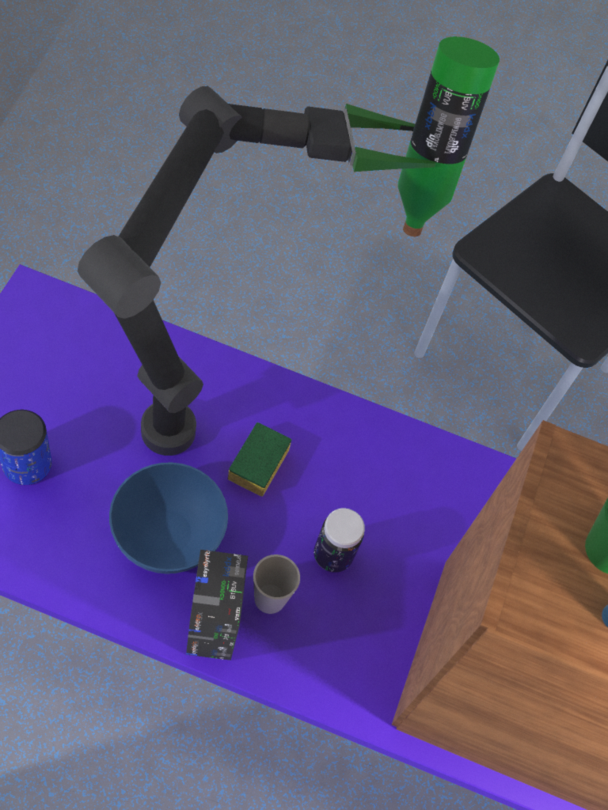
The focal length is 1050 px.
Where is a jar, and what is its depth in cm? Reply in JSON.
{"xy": [339, 540], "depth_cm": 148.8}
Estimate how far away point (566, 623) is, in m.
1.10
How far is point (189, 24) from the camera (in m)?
3.43
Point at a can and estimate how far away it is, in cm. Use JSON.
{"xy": [24, 447], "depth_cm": 149.7}
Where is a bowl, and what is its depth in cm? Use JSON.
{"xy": [168, 517], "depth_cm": 158.7}
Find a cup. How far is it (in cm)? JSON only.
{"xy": [275, 582], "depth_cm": 154.9}
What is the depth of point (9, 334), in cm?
171.2
